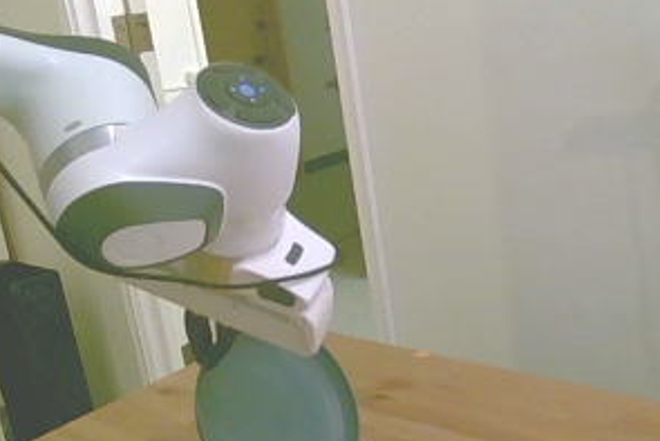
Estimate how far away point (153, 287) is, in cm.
76.4
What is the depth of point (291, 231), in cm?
71.8
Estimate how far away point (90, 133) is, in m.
0.585
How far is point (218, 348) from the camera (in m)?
0.812
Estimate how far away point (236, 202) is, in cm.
62.2
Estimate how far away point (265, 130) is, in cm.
58.9
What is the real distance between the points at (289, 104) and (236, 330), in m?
0.255
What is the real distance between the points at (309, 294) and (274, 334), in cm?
8.3
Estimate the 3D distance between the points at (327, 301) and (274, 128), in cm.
19.3
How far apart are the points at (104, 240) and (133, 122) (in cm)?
8.5
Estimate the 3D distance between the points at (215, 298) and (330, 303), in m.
0.097
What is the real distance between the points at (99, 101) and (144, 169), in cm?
6.8
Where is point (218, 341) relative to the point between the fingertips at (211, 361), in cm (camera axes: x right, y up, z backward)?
1.7, 2.6, 4.8
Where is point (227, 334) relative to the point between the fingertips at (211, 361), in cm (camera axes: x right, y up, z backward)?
2.7, 3.3, 5.9
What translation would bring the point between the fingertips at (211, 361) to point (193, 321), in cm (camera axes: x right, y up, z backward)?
-0.3, 4.5, 5.8
